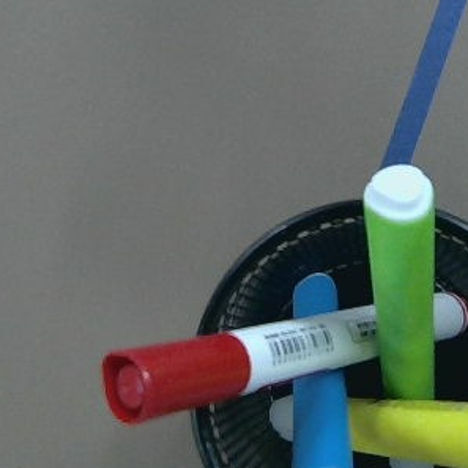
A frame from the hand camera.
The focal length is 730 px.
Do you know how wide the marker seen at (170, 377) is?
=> 1.4 centimeters.
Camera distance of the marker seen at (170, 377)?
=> 15.2 centimeters.
